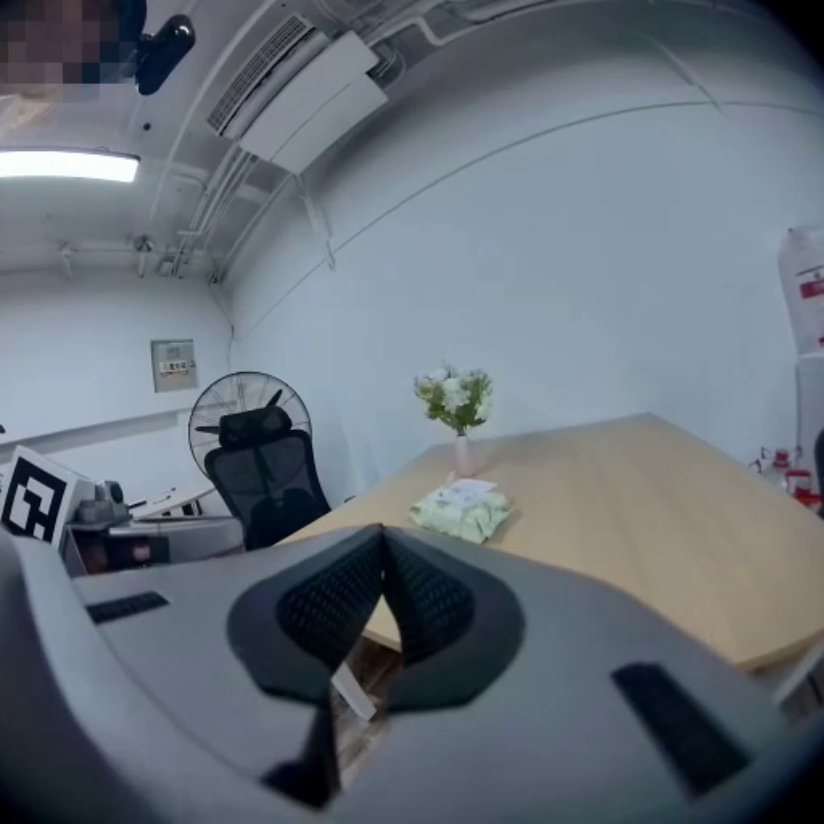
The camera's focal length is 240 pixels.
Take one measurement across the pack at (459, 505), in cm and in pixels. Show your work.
Actual size ~ 15.8 cm
Endpoints: (425, 495), (506, 519)
Size in the image = sqrt((506 - 425)**2 + (519 - 495)**2) = 84 px
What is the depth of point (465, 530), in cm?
37.9
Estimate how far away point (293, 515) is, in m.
1.018
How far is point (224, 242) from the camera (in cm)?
193.5
